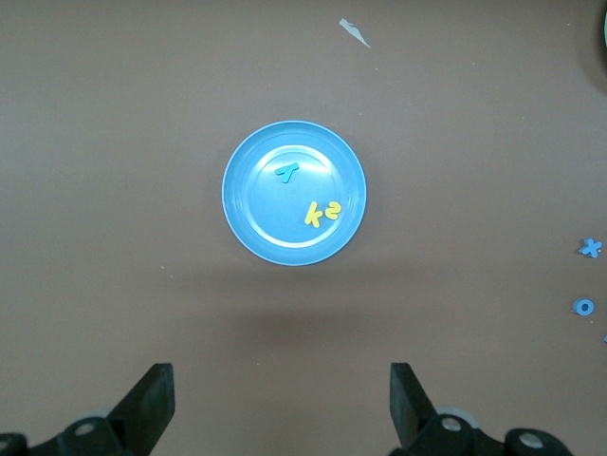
Question: how far ahead along the gripper direction is the blue plate at (294, 194)
(Unit: m) No need to be exact.
Answer: 0.37 metres

Question: vertical distance from gripper axis to the blue plate at (294, 194) (tool frame), in m? No need to be exact.
Answer: Up 0.08 metres

